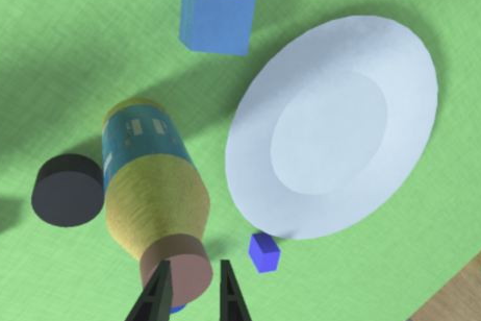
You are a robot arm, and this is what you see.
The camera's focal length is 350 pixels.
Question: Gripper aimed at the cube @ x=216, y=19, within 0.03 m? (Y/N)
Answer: N

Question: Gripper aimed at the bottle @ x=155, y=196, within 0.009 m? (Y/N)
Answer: N

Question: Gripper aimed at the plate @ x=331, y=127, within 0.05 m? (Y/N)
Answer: N

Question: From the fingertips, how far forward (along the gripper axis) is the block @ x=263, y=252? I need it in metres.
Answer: 0.179 m

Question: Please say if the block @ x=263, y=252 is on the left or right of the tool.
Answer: Right

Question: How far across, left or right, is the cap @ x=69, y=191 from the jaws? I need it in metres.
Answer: Left by 0.103 m

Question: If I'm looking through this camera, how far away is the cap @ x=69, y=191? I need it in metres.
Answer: 0.253 m

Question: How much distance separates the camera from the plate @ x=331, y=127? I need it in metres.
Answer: 0.341 m

